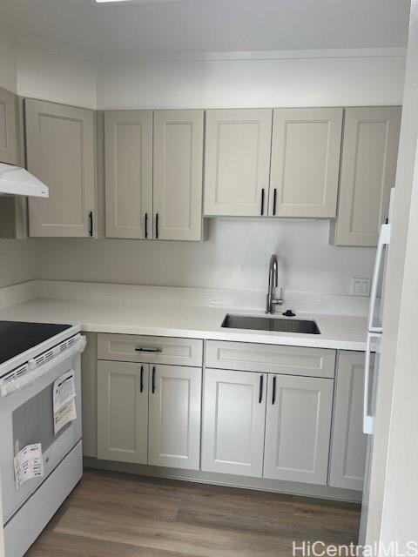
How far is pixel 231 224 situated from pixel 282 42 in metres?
1.07

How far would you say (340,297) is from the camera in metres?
2.50

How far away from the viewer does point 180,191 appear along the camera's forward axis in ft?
7.69

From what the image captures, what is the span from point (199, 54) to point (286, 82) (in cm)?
54

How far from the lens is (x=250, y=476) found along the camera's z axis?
215 centimetres

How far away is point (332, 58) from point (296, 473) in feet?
7.56

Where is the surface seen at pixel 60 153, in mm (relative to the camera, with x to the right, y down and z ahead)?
(-885, -745, 2309)

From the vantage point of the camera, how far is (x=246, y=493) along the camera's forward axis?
85.9 inches

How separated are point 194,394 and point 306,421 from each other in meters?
0.61

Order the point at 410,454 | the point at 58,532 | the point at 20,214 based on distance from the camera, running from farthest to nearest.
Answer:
the point at 20,214 > the point at 58,532 > the point at 410,454

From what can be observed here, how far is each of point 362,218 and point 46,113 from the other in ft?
6.30

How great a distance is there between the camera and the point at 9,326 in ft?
6.63

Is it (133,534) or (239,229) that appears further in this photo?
(239,229)

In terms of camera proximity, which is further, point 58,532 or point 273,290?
point 273,290

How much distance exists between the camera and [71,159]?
2.34m

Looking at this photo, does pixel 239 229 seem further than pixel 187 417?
Yes

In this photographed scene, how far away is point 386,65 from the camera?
2156 millimetres

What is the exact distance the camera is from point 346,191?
2.20m

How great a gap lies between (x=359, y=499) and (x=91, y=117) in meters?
2.69

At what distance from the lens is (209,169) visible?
7.53ft

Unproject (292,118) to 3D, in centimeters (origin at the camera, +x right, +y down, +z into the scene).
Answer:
(47, -90, 219)

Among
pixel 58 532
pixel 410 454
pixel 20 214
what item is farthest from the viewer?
pixel 20 214

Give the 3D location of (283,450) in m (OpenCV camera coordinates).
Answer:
(0.40, 0.93, 2.09)
